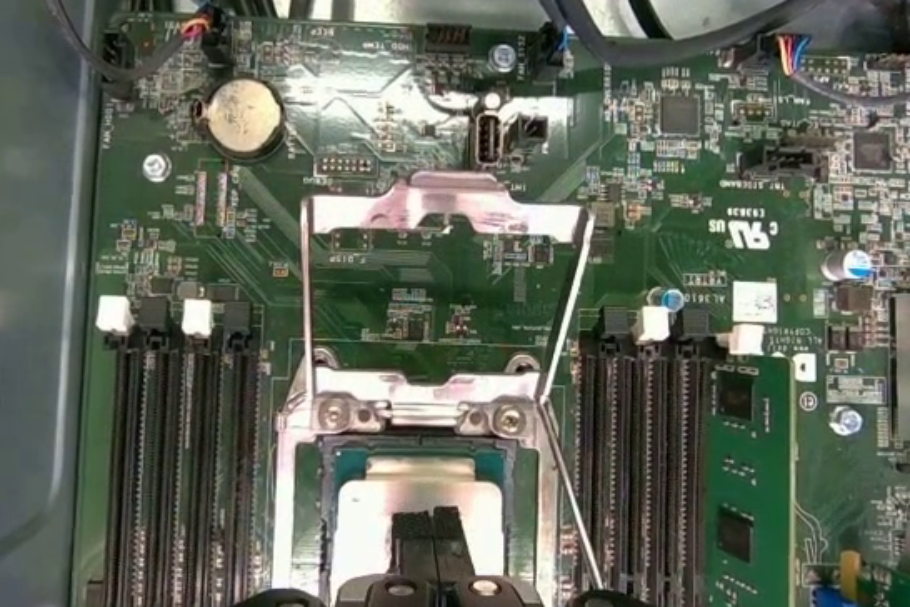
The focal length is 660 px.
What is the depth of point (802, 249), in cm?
18.8
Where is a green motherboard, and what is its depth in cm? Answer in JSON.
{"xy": [739, 452], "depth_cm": 16.5}
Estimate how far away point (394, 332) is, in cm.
18.1
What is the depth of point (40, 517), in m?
0.160
